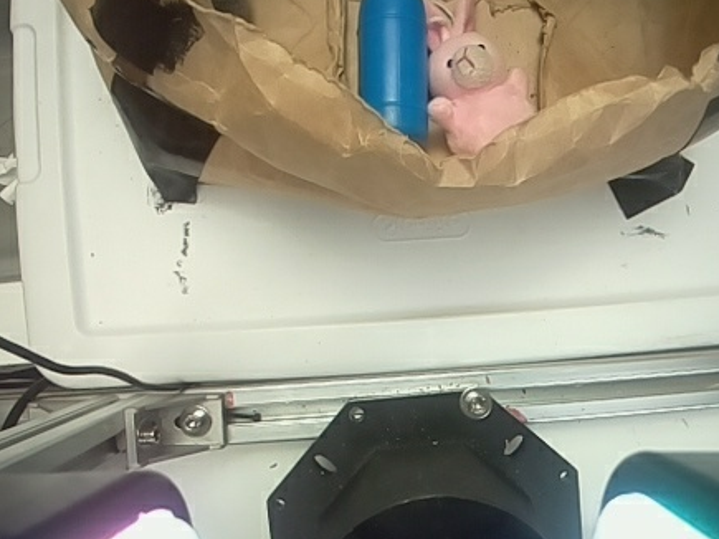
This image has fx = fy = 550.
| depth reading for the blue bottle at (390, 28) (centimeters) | 26.5 |
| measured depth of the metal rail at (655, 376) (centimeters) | 28.2 |
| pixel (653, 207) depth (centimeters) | 28.8 |
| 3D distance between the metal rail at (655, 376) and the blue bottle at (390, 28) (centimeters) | 22.5 |
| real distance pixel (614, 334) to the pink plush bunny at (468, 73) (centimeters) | 15.4 |
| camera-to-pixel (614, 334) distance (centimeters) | 28.4 |
